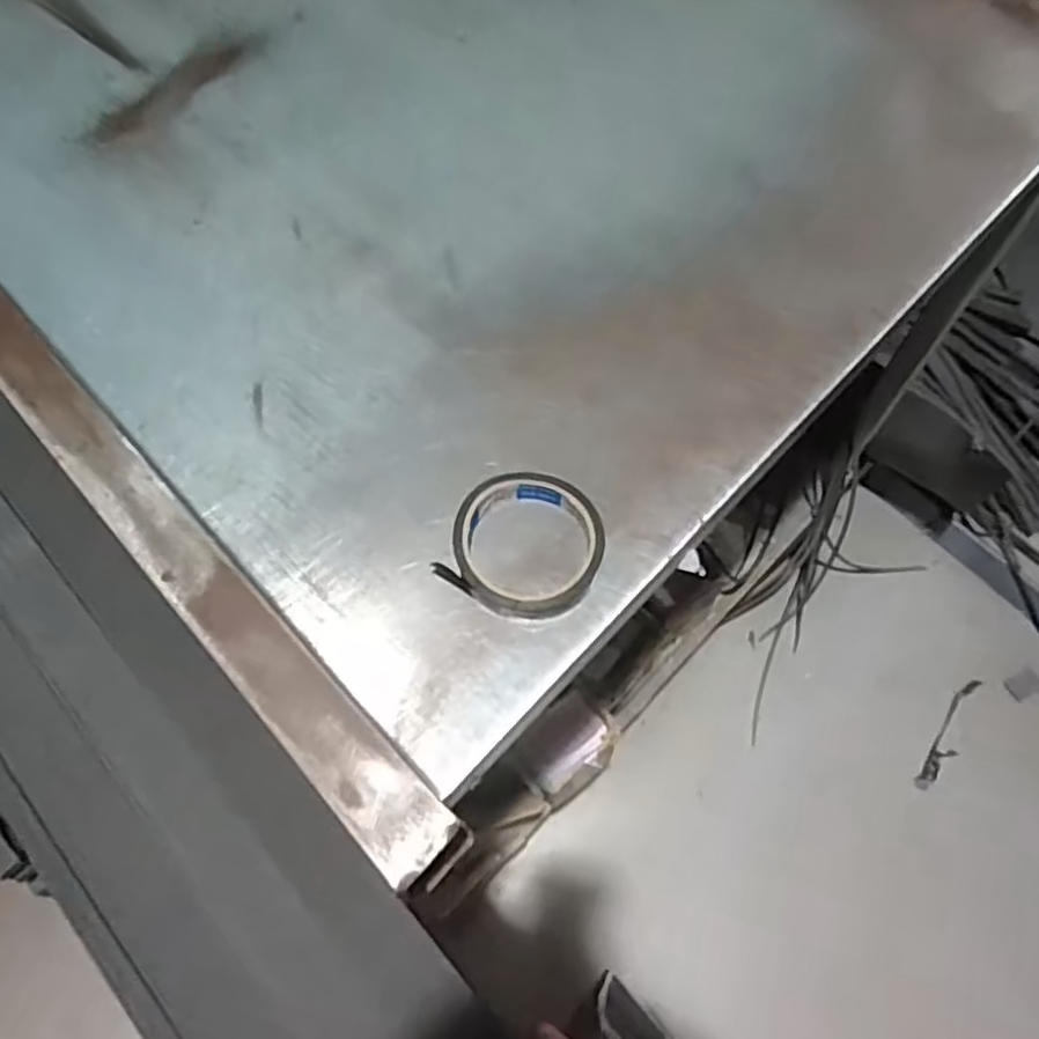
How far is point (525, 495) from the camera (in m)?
0.457
